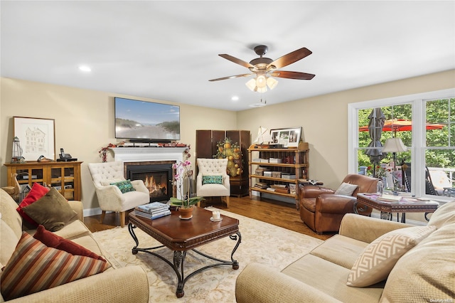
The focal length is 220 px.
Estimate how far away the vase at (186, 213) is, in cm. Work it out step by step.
Edge pixels: (178, 210), (193, 210)
Physical size: about 16.2 cm
Size in the image = 193 - 178 = 15 px
Distance = focal length * physical size / size in the image = 220 * 16.2 / 15 = 237.6 cm
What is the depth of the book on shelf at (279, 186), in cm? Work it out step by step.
Edge pixels: (270, 186), (287, 186)
Physical size: about 39.0 cm
Size in the image = 287 - 270 = 17 px
Distance = focal length * physical size / size in the image = 220 * 39.0 / 17 = 504.7 cm
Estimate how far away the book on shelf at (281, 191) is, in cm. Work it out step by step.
Edge pixels: (274, 190), (288, 191)
Physical size: about 32.0 cm
Size in the image = sqrt((288 - 274)^2 + (191 - 190)^2) = 14 px
Distance = focal length * physical size / size in the image = 220 * 32.0 / 14 = 502.9 cm
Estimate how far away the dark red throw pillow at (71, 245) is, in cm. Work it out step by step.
Edge pixels: (37, 227), (105, 261)
Physical size: about 41.8 cm
Size in the image = sqrt((105 - 37)^2 + (261 - 227)^2) = 76 px
Distance = focal length * physical size / size in the image = 220 * 41.8 / 76 = 121.0 cm
